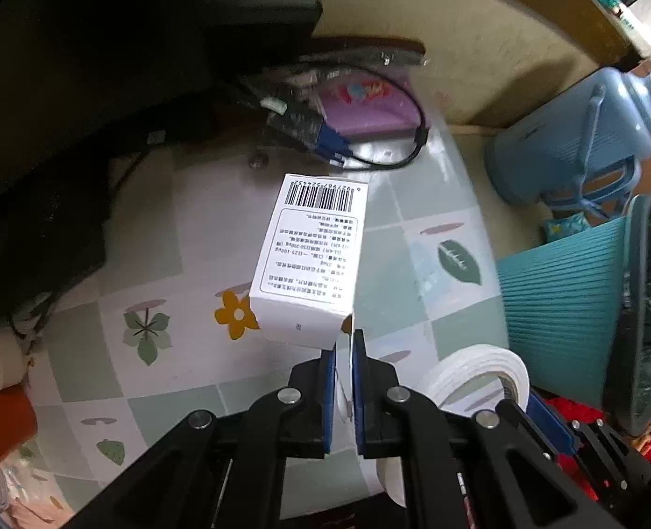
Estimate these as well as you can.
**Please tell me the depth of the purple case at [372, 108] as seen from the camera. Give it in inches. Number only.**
10.4

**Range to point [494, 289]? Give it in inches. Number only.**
10.9

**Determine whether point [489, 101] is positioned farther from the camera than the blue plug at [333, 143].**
yes

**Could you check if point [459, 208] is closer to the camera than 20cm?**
no

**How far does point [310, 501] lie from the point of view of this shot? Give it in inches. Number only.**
8.4

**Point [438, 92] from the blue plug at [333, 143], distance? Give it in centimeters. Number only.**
30.8

